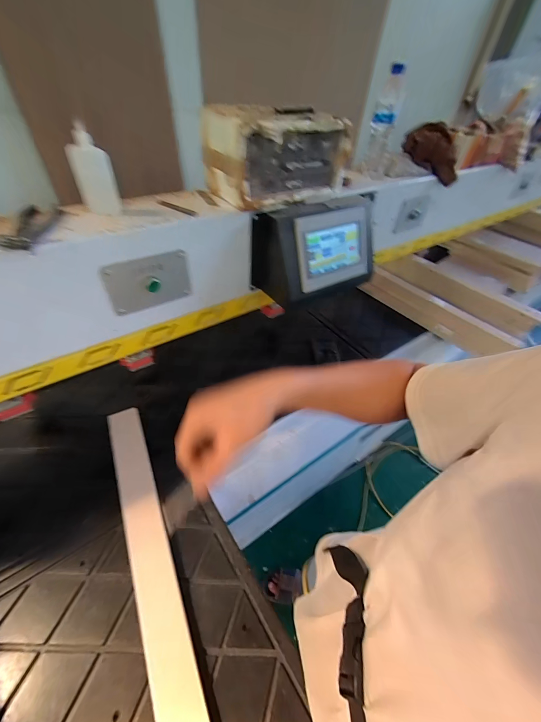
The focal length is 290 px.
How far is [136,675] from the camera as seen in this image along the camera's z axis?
0.437m

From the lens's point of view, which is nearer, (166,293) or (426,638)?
(426,638)

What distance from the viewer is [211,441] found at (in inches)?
12.01

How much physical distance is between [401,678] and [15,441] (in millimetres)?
903

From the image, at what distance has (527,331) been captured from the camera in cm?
101.1

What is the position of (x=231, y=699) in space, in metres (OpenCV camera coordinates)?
(-0.057, 0.499, 0.423)

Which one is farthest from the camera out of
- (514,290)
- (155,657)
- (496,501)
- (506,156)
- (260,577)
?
(514,290)

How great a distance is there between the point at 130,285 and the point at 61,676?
620 millimetres

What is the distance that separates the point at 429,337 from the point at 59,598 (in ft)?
4.100

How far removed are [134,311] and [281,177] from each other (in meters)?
0.386

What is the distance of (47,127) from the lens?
3.613ft

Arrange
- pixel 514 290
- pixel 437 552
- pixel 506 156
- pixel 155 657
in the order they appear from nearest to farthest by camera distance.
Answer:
pixel 437 552 → pixel 155 657 → pixel 506 156 → pixel 514 290

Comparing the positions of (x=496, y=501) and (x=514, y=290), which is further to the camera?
(x=514, y=290)

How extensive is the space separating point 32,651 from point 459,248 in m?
1.989

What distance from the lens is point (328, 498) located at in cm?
144.8

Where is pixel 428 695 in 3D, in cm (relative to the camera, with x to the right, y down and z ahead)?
(11.6, 24.7, 21.2)

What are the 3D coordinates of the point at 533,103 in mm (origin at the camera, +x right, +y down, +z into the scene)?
(886, -866, 966)

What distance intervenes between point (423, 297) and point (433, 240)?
20.7 cm

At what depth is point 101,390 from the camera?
79.0 centimetres

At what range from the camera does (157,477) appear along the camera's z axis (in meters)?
0.667

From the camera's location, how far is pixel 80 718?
405mm

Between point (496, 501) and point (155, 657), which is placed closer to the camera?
point (496, 501)

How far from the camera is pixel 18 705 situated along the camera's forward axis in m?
0.413
